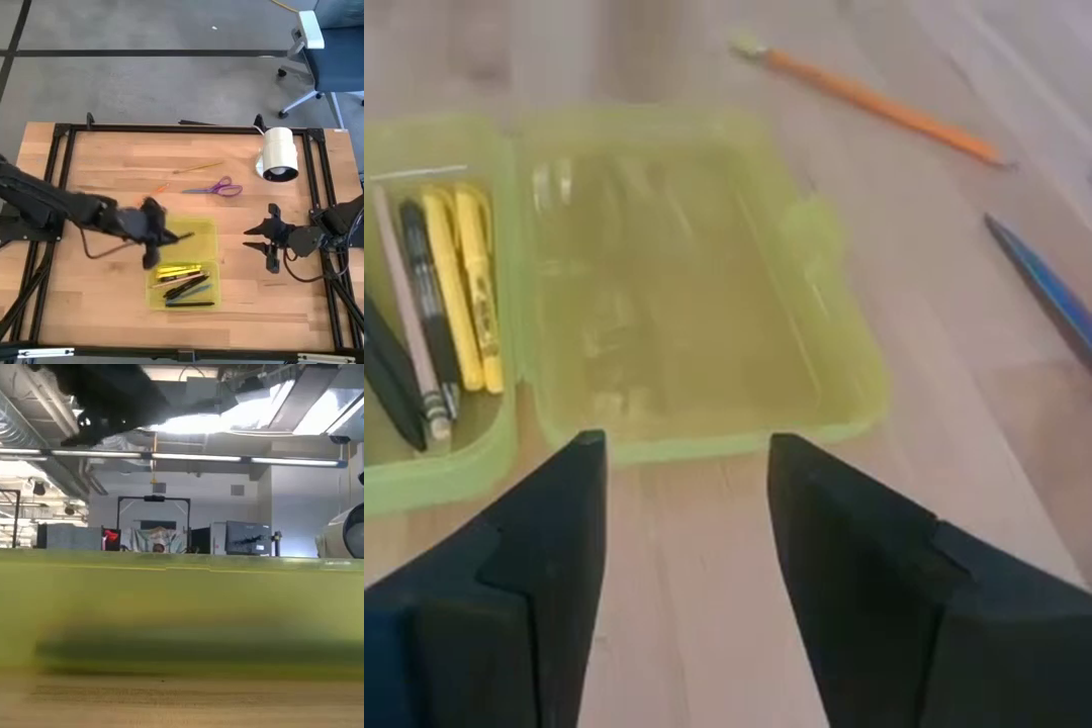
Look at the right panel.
The orange pencil at (870,106) to the spot at pixel (879,403), how far?
(a) 121.6 cm (b) 39.6 cm (c) 22.6 cm (d) 69.4 cm
(c)
The spot at pixel (727,474) to the spot at pixel (789,242), how far?
(a) 23.4 cm (b) 13.0 cm
(b)
The spot at pixel (1044,387) to the spot at pixel (996,270), how far?
(a) 6.9 cm (b) 4.6 cm (c) 10.2 cm
(a)
The spot at pixel (747,195) to the spot at pixel (939,510), how far?
(a) 41.3 cm (b) 8.6 cm (c) 18.8 cm
(c)
Which is the far one, the orange pencil at (870,106) or the spot at pixel (1044,387)?
(a) the spot at pixel (1044,387) (b) the orange pencil at (870,106)
(b)
Which is the closer of the two, the spot at pixel (789,242) or the spot at pixel (879,403)?
(a) the spot at pixel (789,242) (b) the spot at pixel (879,403)
(b)
Of the two, the spot at pixel (996,270) and the spot at pixel (939,510), which is closest to the camera?
(a) the spot at pixel (996,270) (b) the spot at pixel (939,510)
(b)
